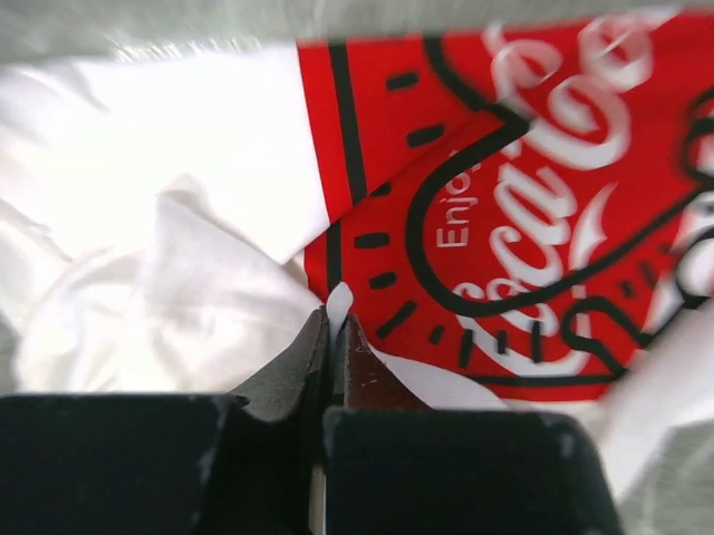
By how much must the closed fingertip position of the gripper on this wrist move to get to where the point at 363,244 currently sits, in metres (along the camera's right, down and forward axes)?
(0.009, -0.029, 0.046)

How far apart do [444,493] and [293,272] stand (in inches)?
6.80

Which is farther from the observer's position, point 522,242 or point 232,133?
point 522,242

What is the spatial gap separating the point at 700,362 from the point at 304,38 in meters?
0.23

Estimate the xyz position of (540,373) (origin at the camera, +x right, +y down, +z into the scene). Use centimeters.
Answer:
(9.1, 5.1, 21.3)

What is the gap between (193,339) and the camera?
0.17 meters

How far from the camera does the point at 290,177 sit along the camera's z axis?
0.549ft

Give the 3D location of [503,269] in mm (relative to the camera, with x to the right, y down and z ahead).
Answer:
(69, -1, 202)

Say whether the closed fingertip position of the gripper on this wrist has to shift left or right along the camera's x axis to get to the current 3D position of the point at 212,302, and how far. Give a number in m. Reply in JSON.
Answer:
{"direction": "left", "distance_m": 0.052}

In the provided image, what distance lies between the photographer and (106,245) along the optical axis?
0.638 ft

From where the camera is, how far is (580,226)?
196mm

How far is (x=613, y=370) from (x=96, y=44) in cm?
27.0

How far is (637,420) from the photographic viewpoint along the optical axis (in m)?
0.20

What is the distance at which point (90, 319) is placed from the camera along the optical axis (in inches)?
6.87

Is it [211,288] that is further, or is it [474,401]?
[474,401]

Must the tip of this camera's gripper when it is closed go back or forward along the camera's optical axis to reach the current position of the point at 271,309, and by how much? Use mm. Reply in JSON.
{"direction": "forward", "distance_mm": 34}

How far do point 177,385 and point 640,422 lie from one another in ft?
0.69

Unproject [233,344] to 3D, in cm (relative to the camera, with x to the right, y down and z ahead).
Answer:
(-5.0, 3.1, 17.8)

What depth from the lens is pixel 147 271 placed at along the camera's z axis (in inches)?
6.74

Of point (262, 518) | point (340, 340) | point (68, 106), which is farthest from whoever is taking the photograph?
point (68, 106)

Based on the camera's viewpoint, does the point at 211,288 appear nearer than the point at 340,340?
No

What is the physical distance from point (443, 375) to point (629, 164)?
12.5 cm

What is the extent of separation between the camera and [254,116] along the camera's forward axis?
6.47 inches

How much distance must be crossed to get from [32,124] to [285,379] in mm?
154

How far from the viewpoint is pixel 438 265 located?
0.657ft

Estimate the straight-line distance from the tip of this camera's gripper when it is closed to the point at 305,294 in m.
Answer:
0.04

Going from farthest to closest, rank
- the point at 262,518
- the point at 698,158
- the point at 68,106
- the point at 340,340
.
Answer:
1. the point at 698,158
2. the point at 68,106
3. the point at 340,340
4. the point at 262,518
